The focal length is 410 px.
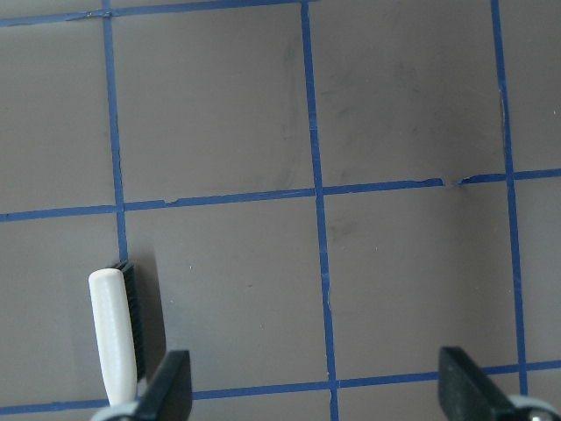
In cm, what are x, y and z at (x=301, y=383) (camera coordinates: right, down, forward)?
(2.0, 21.8, 50.0)

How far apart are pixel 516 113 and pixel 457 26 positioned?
130mm

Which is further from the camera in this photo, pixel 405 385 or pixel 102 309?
pixel 405 385

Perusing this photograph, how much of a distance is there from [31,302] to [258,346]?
284 mm

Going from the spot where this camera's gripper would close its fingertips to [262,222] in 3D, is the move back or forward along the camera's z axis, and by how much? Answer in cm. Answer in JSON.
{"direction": "forward", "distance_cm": 33.8}

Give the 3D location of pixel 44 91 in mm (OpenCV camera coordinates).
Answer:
(-294, -141, 491)

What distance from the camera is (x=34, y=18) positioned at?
48.9 centimetres

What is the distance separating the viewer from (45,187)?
0.493 meters

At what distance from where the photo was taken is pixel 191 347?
0.499m

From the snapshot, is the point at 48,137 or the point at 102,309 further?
the point at 48,137

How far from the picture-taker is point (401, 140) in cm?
49.8

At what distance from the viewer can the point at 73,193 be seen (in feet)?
1.618

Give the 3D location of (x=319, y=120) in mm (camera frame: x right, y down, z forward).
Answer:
(41, -107, 497)

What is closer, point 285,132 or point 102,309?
point 102,309

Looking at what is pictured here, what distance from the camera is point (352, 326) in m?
0.500

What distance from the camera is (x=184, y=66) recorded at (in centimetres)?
49.3

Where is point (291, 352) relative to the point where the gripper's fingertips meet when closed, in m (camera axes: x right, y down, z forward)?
(-0.004, 0.118, 0.340)

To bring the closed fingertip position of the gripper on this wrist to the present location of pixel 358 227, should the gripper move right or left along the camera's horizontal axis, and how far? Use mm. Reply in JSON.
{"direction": "right", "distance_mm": 78}

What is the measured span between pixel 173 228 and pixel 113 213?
7.5cm

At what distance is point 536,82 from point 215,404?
1.844 feet

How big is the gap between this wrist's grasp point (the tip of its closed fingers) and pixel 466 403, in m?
0.058

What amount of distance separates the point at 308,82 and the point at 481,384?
431 millimetres

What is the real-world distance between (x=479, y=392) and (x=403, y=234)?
1.299 ft

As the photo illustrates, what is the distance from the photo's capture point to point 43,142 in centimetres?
49.2

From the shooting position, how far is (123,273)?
0.463 meters
